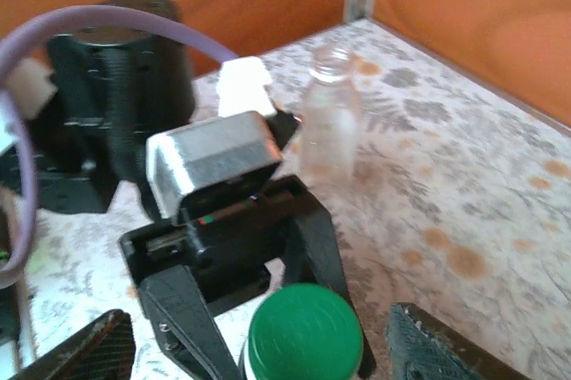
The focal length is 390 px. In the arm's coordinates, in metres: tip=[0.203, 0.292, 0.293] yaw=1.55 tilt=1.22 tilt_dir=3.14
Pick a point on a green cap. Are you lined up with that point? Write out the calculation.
Green cap: at (305, 332)
Spot straight below the gripper: (269, 375)
Error right in the picture ≈ 0.014 m
Error up in the picture ≈ 0.013 m
Picture right, in the arm's axes = (cos(yaw), sin(yaw)) = (cos(1.55), sin(1.55)) = (0.021, 1.000)
Picture up, in the arm's axes = (-sin(yaw), cos(yaw)) = (-1.000, 0.021)
Move = error right × picture right + error up × picture up = 0.014 × (0.021, 1.000) + 0.013 × (-1.000, 0.021) = (-0.013, 0.014) m
Goal = tip + move = (0.203, 0.292) + (-0.013, 0.014) = (0.190, 0.306) m
Distance to move = √((-0.013)² + 0.014²) = 0.019 m
Lined up (within 0.02 m)? 0.019 < 0.02, so yes
